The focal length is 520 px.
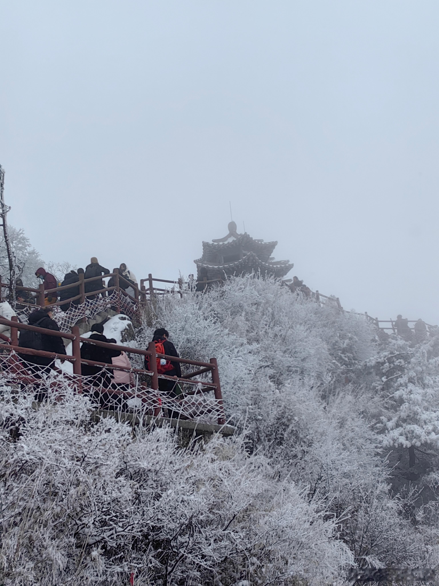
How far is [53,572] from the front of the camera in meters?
4.81

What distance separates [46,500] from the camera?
17.2 feet

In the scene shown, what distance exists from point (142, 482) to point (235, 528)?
1449 mm

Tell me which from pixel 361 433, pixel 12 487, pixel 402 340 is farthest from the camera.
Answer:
pixel 402 340

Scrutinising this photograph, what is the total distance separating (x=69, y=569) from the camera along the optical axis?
202 inches

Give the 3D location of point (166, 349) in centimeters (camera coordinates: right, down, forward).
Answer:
(-91, 96, 895)

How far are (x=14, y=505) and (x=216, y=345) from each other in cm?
912

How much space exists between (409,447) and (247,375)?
24.9ft

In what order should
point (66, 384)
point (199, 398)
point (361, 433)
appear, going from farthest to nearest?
point (361, 433)
point (199, 398)
point (66, 384)

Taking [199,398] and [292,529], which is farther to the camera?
[199,398]

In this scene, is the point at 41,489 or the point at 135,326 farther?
the point at 135,326

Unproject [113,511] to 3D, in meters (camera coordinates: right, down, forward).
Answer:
(-1.12, 2.32, 5.57)

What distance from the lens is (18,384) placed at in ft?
21.0

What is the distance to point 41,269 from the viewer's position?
15.5 metres

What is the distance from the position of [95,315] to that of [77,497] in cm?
991

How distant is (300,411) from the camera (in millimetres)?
11984

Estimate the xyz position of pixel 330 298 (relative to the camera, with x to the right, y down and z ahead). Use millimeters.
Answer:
(5571, 254, 26250)

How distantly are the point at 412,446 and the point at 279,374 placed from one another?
5.53m

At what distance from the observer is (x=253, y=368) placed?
13422 mm

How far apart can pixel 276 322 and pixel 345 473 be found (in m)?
6.69

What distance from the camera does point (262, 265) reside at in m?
25.7

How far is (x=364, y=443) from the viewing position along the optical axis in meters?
14.9
